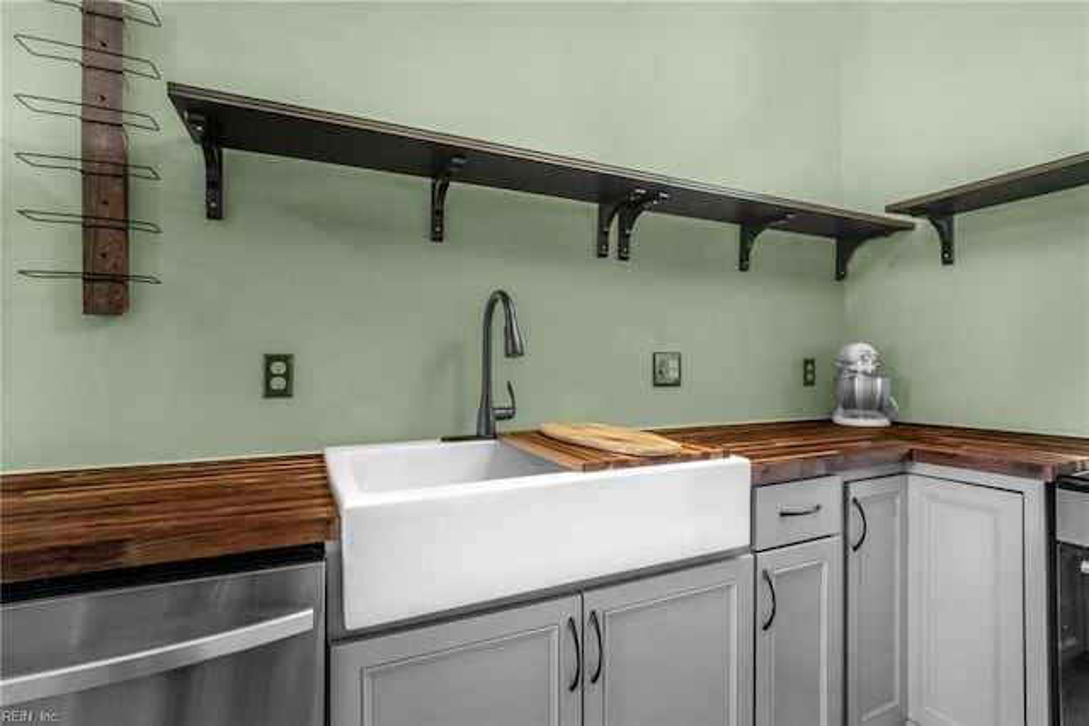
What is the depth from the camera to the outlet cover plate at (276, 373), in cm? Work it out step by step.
Edge pixels: (278, 353), (278, 398)
True size across the line of sight ~ 11.0 cm
Size in pixels = 398 - 353 = 45 px
Focal length ~ 520 px
Depth = focal length * true size / size in pixels = 520 * 11.0 / 45 = 127.1 cm
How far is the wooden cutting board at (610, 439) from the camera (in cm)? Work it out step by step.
Edge pixels: (539, 426), (680, 451)
True size across the line of sight ~ 33.1 cm
Size in pixels = sqrt((680 - 539)**2 + (451 - 426)**2) = 143 px
Depth = focal length * true size / size in pixels = 520 * 33.1 / 143 = 120.4 cm
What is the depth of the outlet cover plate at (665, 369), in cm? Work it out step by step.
Edge pixels: (666, 351), (666, 387)
True size across the line of sight ~ 12.1 cm
Size in pixels = 387 - 351 = 36 px
Depth = focal length * true size / size in pixels = 520 * 12.1 / 36 = 174.8 cm
